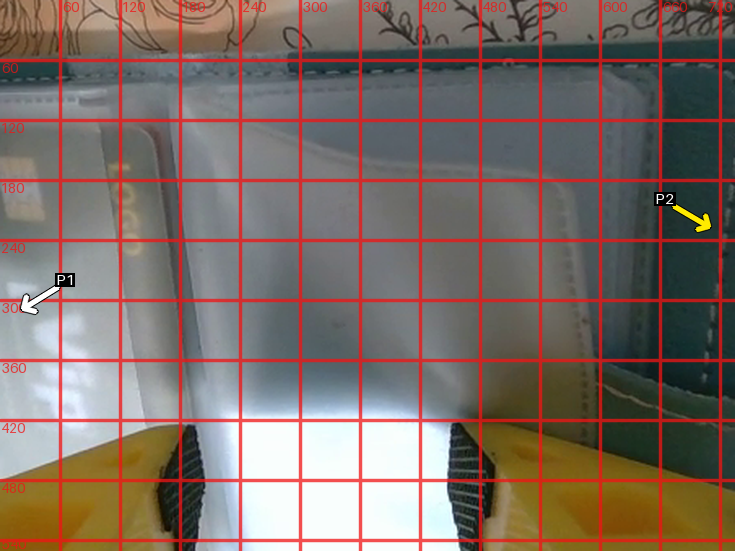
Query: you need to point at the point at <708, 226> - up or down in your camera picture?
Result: up
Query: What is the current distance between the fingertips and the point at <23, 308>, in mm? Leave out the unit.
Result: 60
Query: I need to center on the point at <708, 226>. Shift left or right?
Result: right
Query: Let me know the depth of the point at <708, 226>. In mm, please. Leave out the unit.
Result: 73
